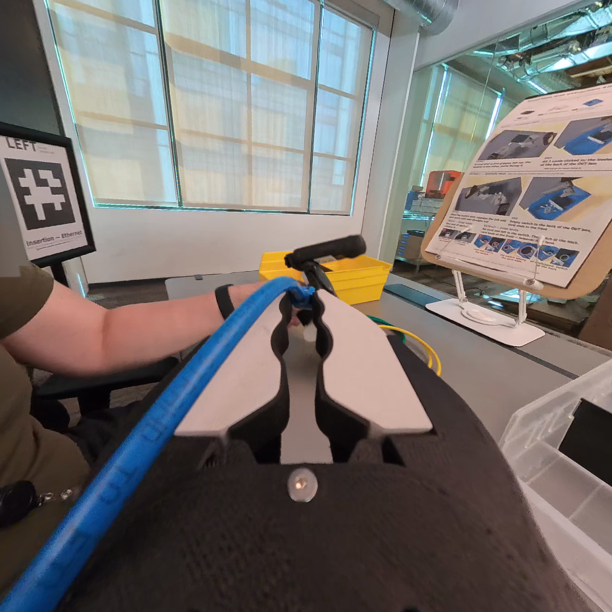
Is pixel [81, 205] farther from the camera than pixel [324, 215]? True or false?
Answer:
false
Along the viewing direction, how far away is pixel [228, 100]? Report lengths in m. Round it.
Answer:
2.5
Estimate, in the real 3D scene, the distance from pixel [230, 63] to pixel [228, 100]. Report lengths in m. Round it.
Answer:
0.3
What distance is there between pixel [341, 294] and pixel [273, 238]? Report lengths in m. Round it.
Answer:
2.8
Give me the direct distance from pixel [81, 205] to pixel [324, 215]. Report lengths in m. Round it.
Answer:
3.1
